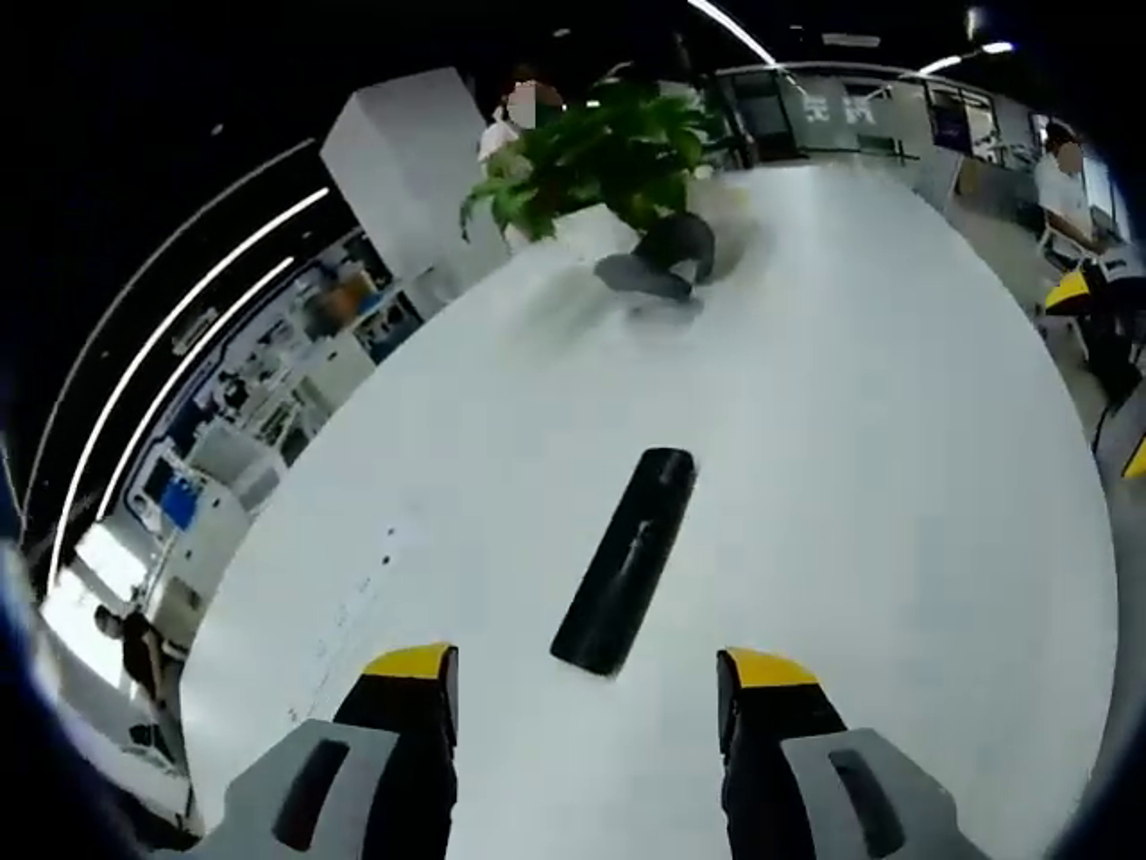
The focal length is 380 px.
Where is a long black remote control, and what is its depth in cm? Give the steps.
Position in the image: (625, 558)
Edge pixels: (600, 544), (662, 573)
Size in the image = sqrt((662 - 600)^2 + (573 - 544)^2) = 68 px
True size: about 4.1 cm
Distance from the camera = focal length * true size / size in the image = 380 * 4.1 / 68 = 22.9 cm
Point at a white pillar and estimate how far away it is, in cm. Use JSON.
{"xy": [410, 171], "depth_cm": 183.6}
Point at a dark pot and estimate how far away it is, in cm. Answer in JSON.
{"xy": [679, 244], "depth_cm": 41.8}
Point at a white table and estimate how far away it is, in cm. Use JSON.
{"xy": [860, 448], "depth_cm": 20.4}
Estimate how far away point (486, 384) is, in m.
0.454
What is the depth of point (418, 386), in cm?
55.7
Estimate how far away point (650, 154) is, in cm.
34.0
